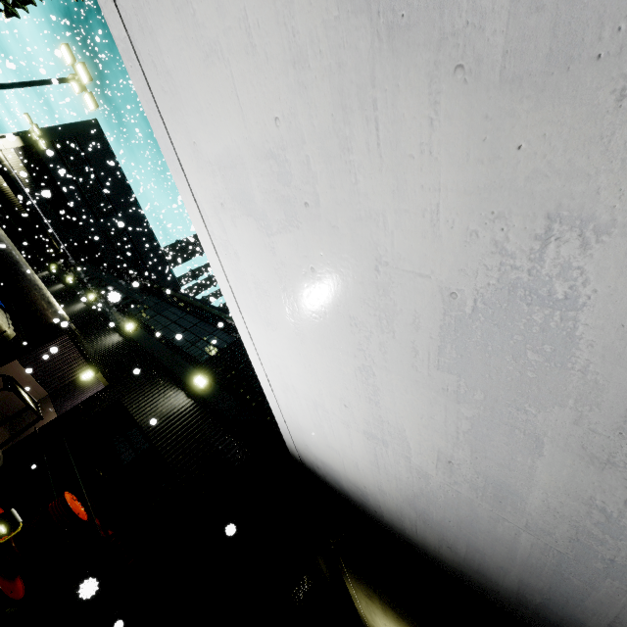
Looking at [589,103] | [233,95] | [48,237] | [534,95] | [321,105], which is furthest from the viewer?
[48,237]

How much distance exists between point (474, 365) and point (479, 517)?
5.35 ft

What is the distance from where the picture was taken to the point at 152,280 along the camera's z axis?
116 feet

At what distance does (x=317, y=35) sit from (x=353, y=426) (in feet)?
10.1

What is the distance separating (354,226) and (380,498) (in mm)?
3375

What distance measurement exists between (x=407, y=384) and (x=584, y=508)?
3.85 feet

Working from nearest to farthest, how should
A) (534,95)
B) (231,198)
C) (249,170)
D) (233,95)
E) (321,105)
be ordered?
(534,95) < (321,105) < (233,95) < (249,170) < (231,198)

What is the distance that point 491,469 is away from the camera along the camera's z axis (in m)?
2.17

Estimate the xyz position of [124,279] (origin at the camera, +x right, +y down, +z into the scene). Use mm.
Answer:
(-11167, -2001, 18562)

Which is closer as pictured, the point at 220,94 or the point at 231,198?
the point at 220,94

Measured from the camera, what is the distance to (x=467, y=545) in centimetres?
294

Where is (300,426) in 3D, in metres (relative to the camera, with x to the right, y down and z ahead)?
(-0.18, 1.58, 4.37)

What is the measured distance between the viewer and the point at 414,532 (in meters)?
3.61

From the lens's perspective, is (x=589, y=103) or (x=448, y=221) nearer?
(x=589, y=103)

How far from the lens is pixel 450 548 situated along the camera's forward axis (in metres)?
3.21

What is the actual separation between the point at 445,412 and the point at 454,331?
727mm

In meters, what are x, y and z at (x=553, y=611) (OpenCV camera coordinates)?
(1.96, 2.44, 2.56)

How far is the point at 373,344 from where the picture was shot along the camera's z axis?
7.61 ft

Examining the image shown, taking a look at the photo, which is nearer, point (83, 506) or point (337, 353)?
point (337, 353)

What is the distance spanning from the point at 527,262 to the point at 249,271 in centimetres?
229

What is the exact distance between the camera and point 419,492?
303 cm

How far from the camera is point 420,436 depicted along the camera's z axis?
2529 millimetres

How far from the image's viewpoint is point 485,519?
8.29 feet
